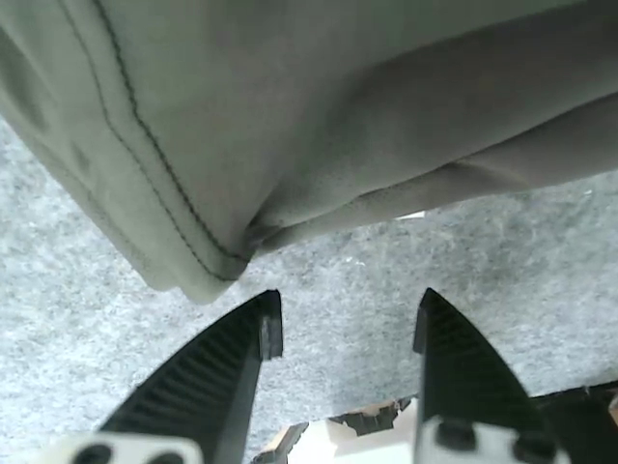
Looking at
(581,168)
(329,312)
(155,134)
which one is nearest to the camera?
(155,134)

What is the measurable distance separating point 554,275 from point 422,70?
108 mm

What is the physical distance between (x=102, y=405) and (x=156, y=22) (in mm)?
172

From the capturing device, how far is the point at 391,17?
0.098m

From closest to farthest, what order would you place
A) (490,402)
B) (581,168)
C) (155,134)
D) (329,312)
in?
1. (490,402)
2. (155,134)
3. (581,168)
4. (329,312)

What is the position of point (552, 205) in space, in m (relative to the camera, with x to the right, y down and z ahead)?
(0.081, -0.009, 0.144)

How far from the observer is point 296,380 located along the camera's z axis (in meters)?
0.196

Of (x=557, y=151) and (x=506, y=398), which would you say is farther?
(x=557, y=151)

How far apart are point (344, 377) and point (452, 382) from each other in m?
0.114

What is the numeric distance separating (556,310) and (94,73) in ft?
0.637

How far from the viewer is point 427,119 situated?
0.378 feet

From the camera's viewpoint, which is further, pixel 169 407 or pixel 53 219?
pixel 53 219

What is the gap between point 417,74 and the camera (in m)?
0.111

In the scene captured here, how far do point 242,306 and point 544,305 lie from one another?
0.137 m

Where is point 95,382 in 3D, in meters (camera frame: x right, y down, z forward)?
(-0.089, 0.062, 0.183)

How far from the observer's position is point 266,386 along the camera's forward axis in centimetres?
19.7

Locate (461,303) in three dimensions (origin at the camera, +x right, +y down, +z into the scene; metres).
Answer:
(0.062, 0.028, 0.176)

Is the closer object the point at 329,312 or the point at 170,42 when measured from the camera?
the point at 170,42

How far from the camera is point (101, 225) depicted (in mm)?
125

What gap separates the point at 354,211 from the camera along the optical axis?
131mm

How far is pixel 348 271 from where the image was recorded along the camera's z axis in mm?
153

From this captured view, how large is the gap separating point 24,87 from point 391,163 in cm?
9.0

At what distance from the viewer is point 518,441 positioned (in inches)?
3.00
